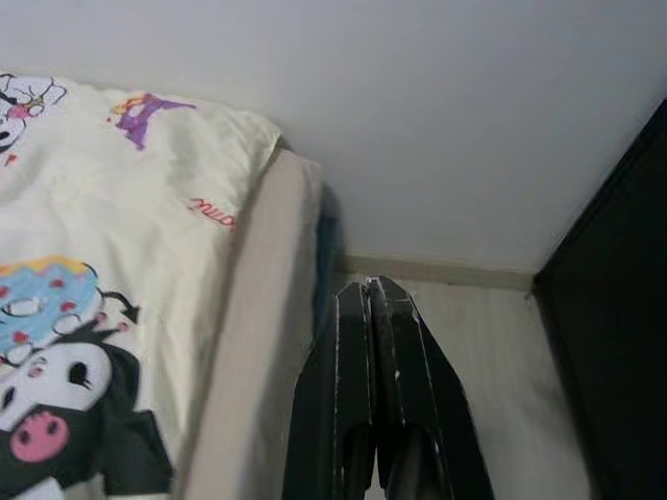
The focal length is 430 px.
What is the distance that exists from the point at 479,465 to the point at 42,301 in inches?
20.33

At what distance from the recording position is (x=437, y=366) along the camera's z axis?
7.4 cm

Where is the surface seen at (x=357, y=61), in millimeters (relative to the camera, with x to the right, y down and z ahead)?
(27, -284, 641)

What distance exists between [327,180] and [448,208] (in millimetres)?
250

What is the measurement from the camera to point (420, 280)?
3.429 feet

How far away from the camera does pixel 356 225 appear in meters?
0.931

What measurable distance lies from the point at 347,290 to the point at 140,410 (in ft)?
1.270

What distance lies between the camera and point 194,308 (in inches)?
18.72

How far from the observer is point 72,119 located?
633 mm

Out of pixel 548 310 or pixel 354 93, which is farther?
pixel 548 310

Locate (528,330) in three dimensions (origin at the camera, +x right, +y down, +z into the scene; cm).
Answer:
(43.0, 18.1, 97.7)

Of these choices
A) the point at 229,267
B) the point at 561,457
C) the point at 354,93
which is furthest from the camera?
the point at 561,457

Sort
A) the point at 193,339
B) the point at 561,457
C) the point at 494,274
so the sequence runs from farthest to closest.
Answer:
the point at 494,274 → the point at 561,457 → the point at 193,339

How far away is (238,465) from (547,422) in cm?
68.6

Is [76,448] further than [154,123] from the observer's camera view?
No

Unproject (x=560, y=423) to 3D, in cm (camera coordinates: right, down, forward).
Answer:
(43.8, 34.3, 85.5)

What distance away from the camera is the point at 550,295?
36.15 inches

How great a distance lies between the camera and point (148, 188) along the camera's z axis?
56.5cm

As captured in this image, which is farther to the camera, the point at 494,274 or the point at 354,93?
the point at 494,274

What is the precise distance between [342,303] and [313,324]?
24.78 inches

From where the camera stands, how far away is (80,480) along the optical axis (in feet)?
1.194

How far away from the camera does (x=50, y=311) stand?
446mm

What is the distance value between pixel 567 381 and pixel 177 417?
0.753m
